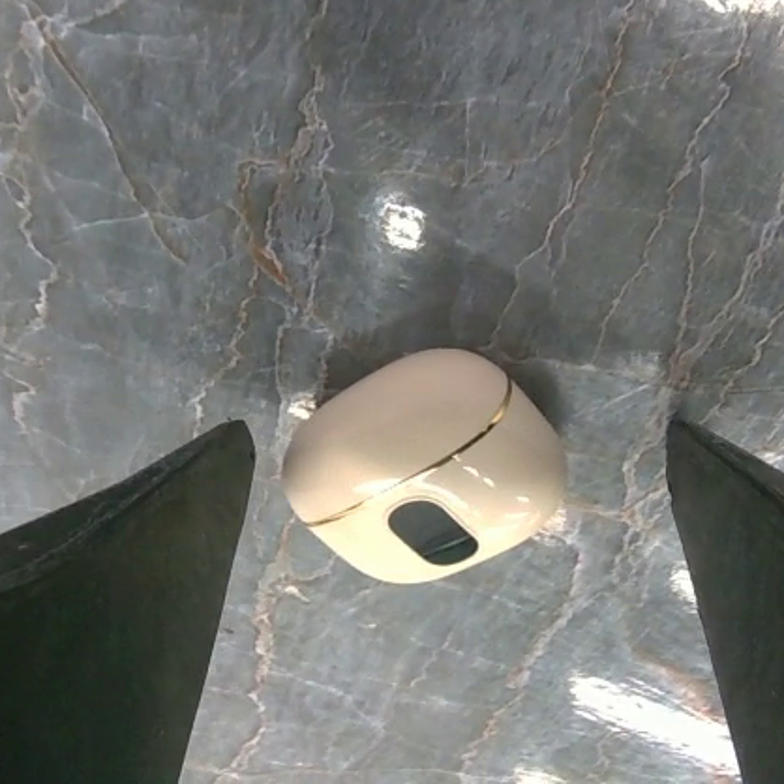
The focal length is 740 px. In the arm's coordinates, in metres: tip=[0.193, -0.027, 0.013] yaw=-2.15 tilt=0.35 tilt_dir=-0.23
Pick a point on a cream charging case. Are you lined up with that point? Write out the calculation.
Cream charging case: pixel (430, 466)
Where the gripper would land: (457, 437)
Error right in the image ≈ -0.002 m
Error up in the image ≈ 0.007 m (as if seen from straight overhead; perspective puts the point's pixel below the landing spot)
Image right, in the arm's axes = (cos(yaw), sin(yaw)) = (cos(-2.15), sin(-2.15)) = (-0.547, -0.837)
Image up, in the arm's axes = (-sin(yaw), cos(yaw)) = (0.837, -0.547)
Move = error right * image right + error up * image up = -0.002 * (-0.547, -0.837) + 0.007 * (0.837, -0.547) = (0.007, -0.002) m
New position = tip + move = (0.193, -0.027) + (0.007, -0.002) = (0.200, -0.029) m
Length of the move = sqrt(0.007^2 + (-0.002)^2) = 0.007 m
Lined up (within 0.02 m)? 0.007 < 0.02, so yes
